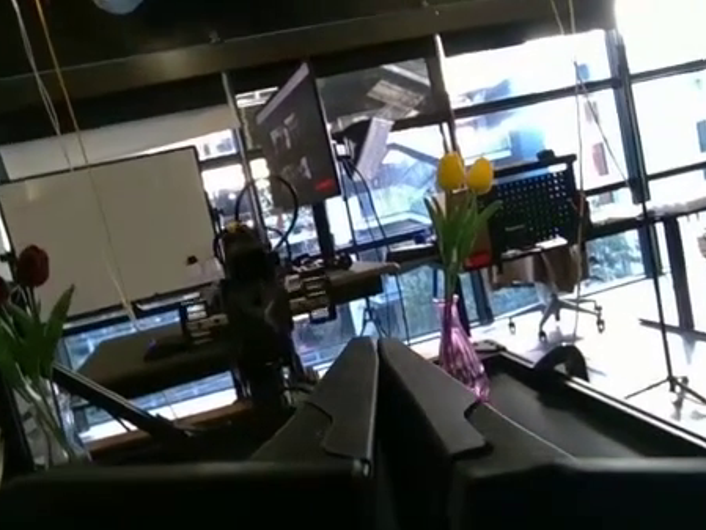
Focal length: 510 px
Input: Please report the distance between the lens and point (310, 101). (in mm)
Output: Its depth is about 1163 mm.
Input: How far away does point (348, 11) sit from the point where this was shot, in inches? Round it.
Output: Depth: 144 in.
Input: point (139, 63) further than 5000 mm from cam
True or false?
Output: false
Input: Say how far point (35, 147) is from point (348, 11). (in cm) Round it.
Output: It comes to 232 cm.
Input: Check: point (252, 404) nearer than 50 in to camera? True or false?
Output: true
